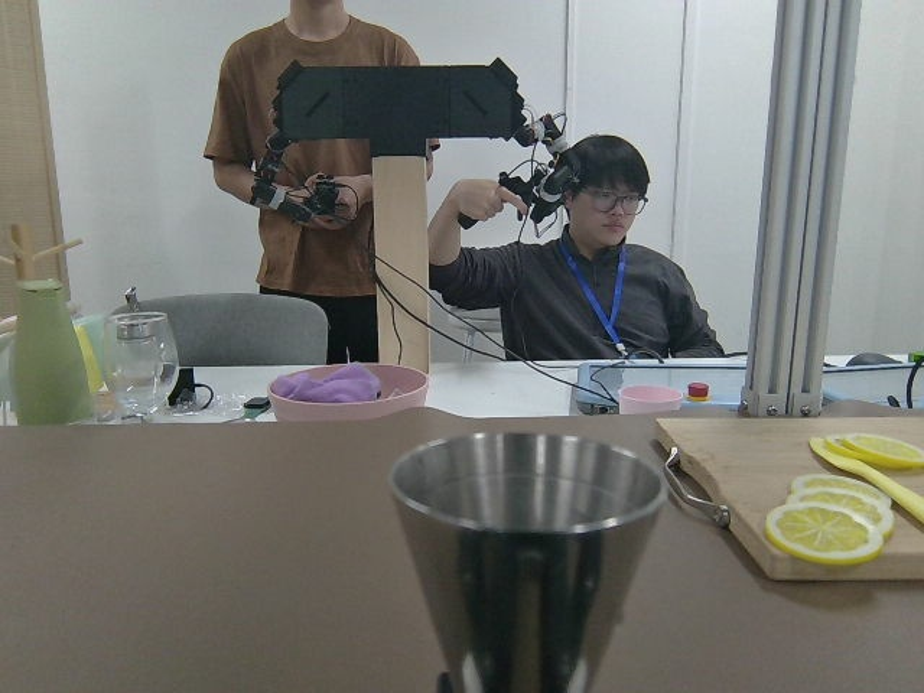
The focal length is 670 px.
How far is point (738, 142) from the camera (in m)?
2.45
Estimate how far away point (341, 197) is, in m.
1.45
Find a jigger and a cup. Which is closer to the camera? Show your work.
Jigger: at (566, 555), depth ≈ 15.1 cm
Cup: at (637, 397), depth ≈ 83.7 cm
Depths: 15.1 < 83.7
Answer: jigger
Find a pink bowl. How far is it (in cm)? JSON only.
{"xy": [399, 378], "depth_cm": 89.6}
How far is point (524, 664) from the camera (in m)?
0.17
